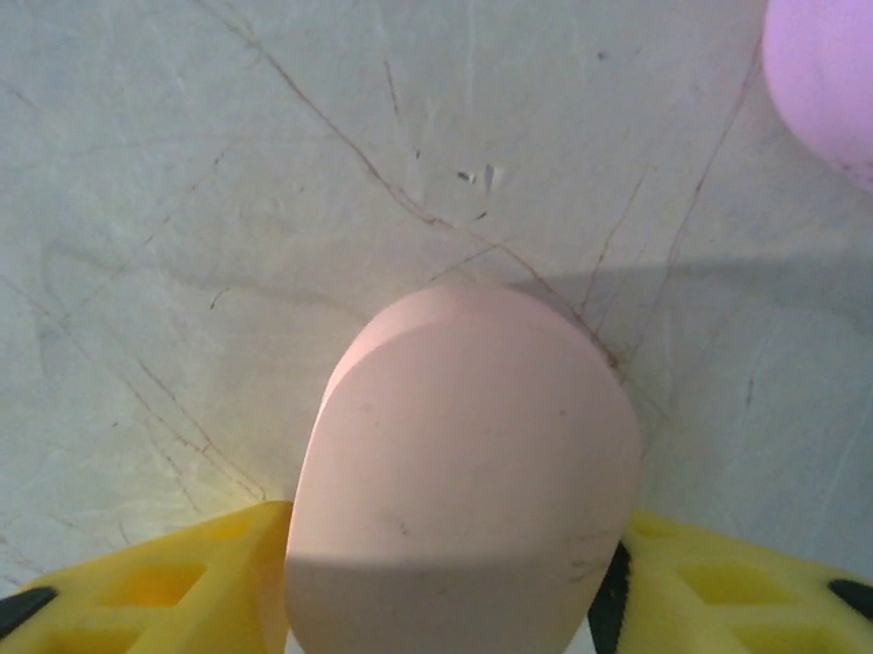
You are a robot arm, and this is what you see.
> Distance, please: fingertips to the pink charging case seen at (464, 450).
3.4 centimeters
